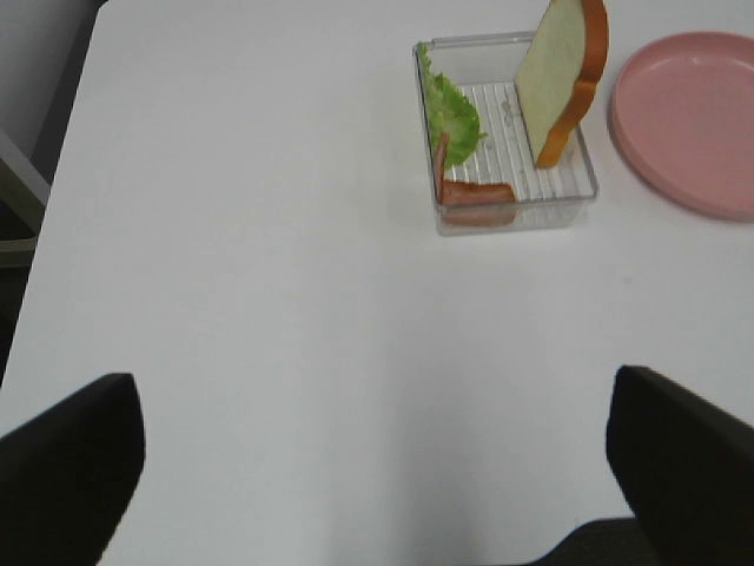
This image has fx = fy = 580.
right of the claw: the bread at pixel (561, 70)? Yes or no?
Yes.
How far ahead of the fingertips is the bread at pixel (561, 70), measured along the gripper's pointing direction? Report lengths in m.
0.399 metres.
